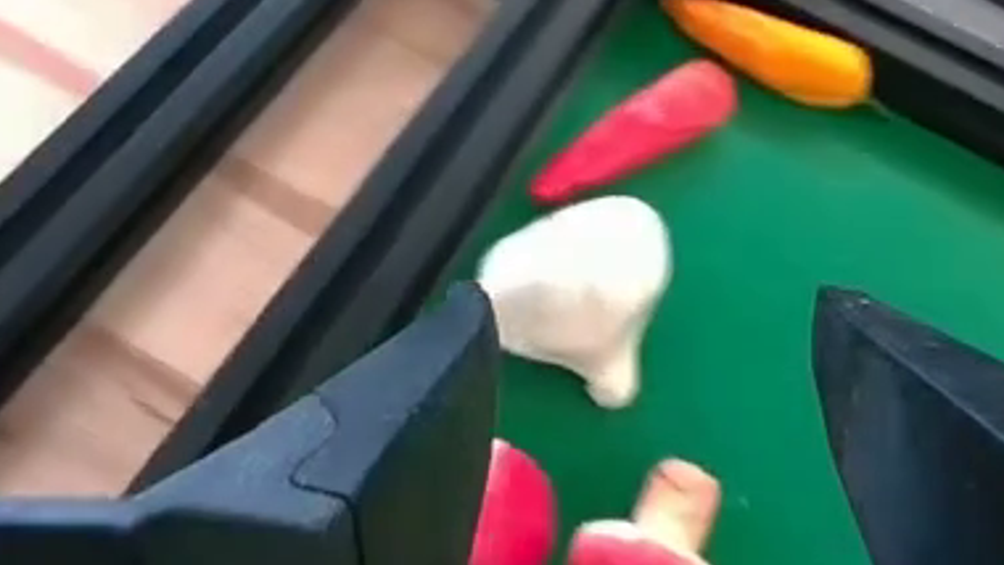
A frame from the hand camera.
The whitish bulb at (x=579, y=289) lies at roughly sixteen centimetres from the camera.
A gripper closing on the whitish bulb at (x=579, y=289) needs an opening of about four centimetres.
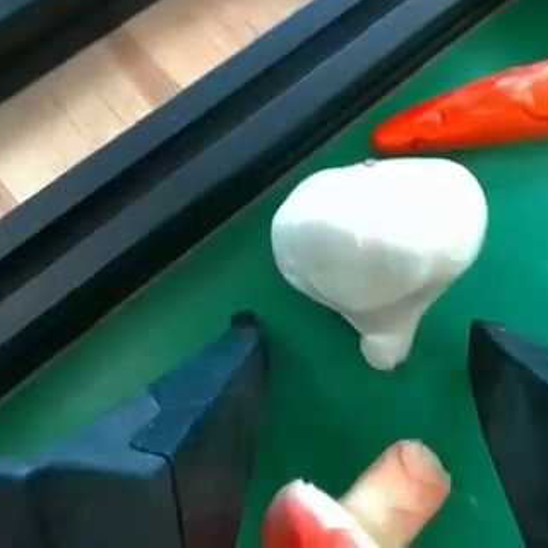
The orange-red carrot at (x=504, y=101) lies at roughly twelve centimetres from the camera.
A gripper closing on the white garlic bulb at (x=379, y=249) needs an opening of about four centimetres.
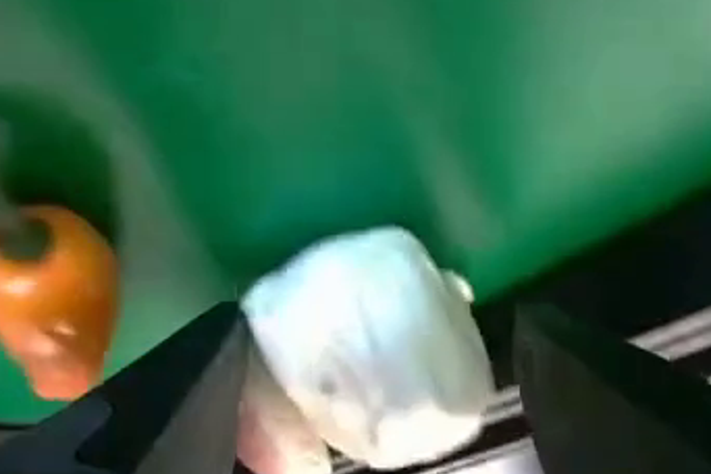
The whitish garlic-like bulb at (x=369, y=346) lies at roughly nine centimetres from the camera.
A gripper closing on the whitish garlic-like bulb at (x=369, y=346) needs an opening of about three centimetres.
